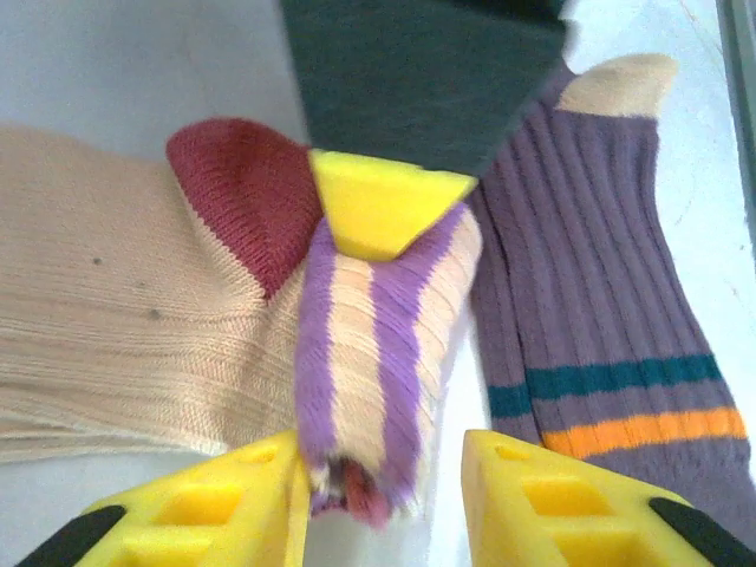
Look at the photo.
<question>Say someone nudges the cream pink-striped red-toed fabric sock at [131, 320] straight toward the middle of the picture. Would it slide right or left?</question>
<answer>right</answer>
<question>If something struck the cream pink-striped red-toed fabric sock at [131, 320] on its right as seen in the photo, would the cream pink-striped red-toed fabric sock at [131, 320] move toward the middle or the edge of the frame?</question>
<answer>the edge</answer>
